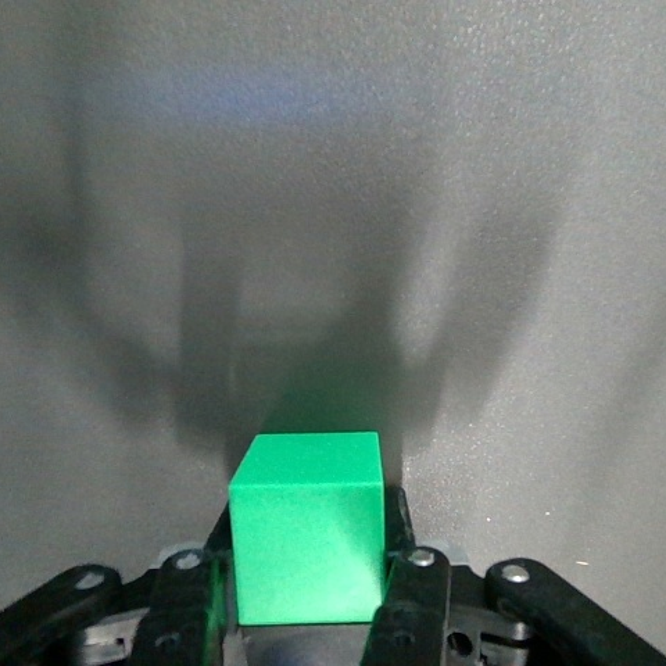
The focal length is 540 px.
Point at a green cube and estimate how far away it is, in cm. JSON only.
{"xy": [307, 529], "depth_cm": 12.3}
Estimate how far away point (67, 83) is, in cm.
12.2
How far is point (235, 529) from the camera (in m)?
0.12
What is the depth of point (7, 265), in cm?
13.9
